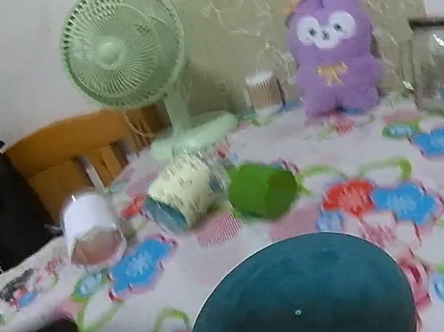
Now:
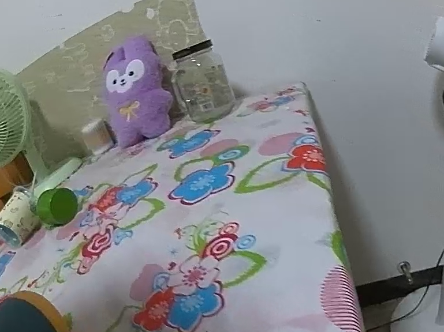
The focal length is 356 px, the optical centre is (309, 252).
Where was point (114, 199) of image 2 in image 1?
[369, 203]
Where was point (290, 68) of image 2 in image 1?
out of view
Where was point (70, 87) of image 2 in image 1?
[233, 27]
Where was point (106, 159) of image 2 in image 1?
[288, 127]
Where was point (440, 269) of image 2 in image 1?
out of view
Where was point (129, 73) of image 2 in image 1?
[335, 27]
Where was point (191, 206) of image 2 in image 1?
out of view
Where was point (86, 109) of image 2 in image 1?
[253, 57]
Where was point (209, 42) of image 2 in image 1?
out of view
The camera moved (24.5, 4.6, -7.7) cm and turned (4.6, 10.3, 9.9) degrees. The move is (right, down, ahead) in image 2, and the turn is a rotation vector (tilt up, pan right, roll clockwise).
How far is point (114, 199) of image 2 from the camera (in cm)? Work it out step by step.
In image 1: (369, 203)
Lens distortion: too large to triangulate
Depth: about 41.4 cm
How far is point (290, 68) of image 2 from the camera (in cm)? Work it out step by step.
In image 1: out of view, so can't triangulate
Depth: about 65.9 cm
